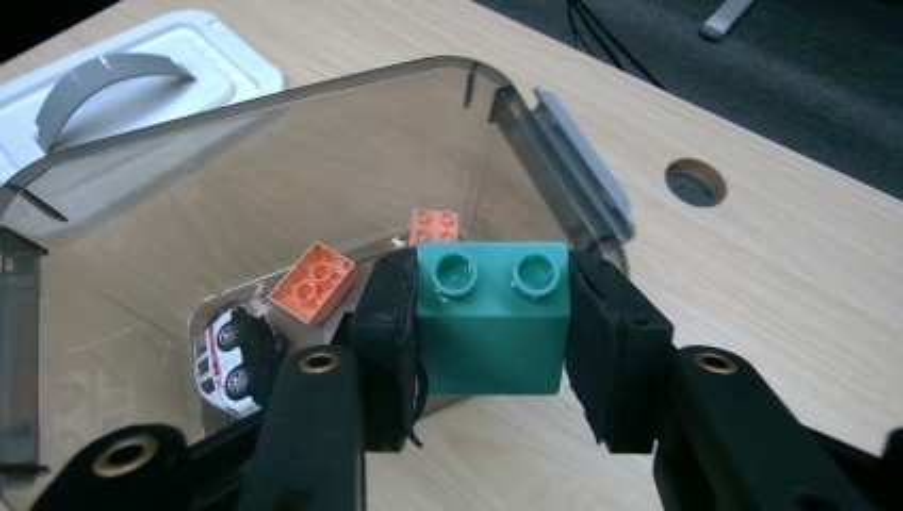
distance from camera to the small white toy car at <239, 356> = 24 centimeters
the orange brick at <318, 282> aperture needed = 5 centimeters
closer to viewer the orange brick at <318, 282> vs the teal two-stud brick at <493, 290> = the teal two-stud brick
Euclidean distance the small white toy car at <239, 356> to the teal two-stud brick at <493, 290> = 20 centimeters
